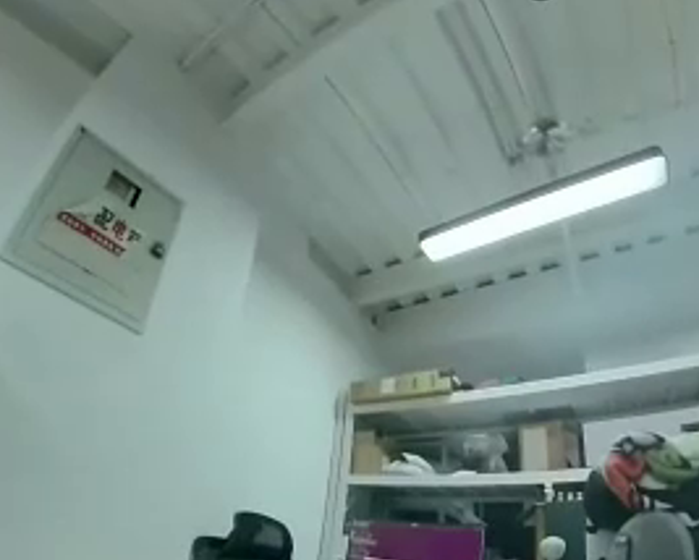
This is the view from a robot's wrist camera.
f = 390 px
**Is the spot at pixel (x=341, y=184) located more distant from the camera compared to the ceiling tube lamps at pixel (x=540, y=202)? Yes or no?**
Yes

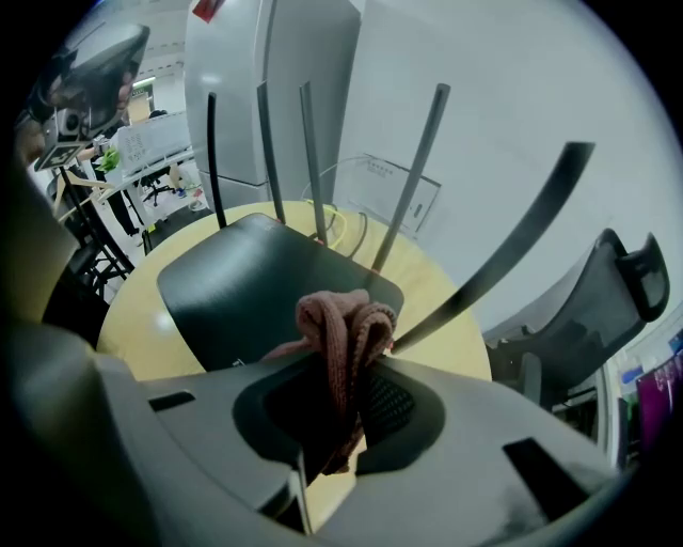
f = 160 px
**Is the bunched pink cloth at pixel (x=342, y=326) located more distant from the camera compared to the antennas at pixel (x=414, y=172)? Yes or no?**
No

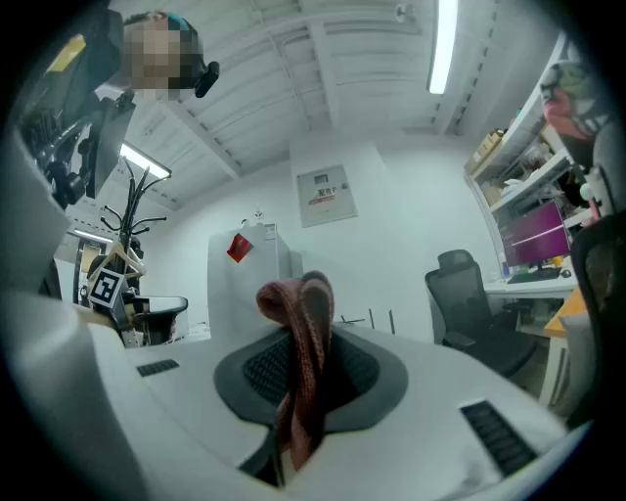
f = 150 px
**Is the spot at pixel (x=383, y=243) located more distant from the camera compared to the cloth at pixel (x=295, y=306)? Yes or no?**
Yes

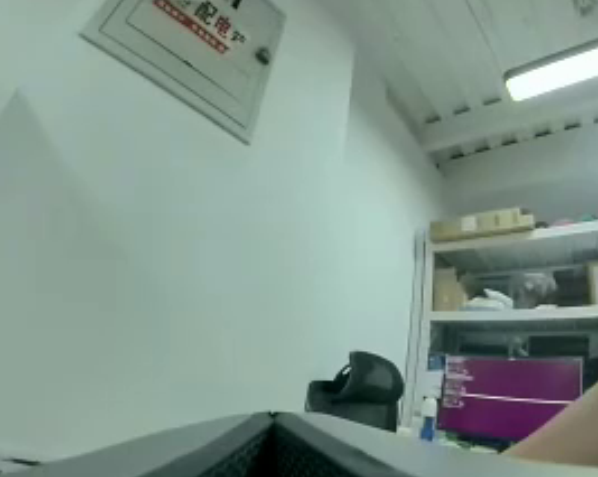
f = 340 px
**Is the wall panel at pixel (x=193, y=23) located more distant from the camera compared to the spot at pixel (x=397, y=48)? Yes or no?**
No

